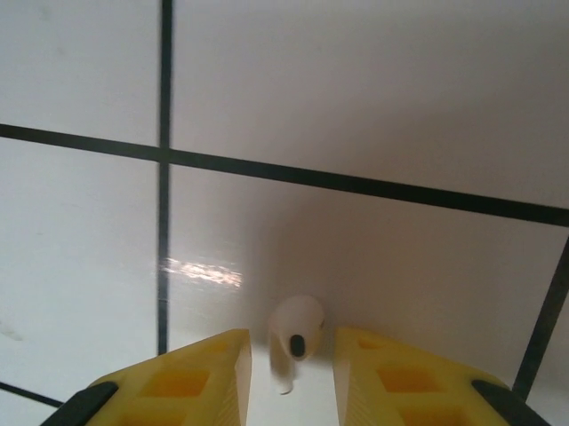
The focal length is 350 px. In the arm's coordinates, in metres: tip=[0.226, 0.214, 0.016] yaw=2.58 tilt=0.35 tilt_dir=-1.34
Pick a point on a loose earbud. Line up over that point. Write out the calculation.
Loose earbud: pixel (295, 333)
Going straight down, the gripper lands at: (292, 346)
Error right in the image ~ 0.002 m
Error up in the image ~ 0.007 m
Image right, in the arm's axes = (cos(yaw), sin(yaw)) = (cos(2.58), sin(2.58)) = (-0.846, 0.533)
Image up, in the arm's axes = (-sin(yaw), cos(yaw)) = (-0.533, -0.846)
Move = error right * image right + error up * image up = 0.002 * (-0.846, 0.533) + 0.007 * (-0.533, -0.846) = (-0.005, -0.005) m
Goal = tip + move = (0.226, 0.214) + (-0.005, -0.005) = (0.221, 0.209) m
Length of the move = sqrt((-0.005)**2 + (-0.005)**2) = 0.007 m
Lined up before moving (within 0.02 m)? 0.007 < 0.02, so yes
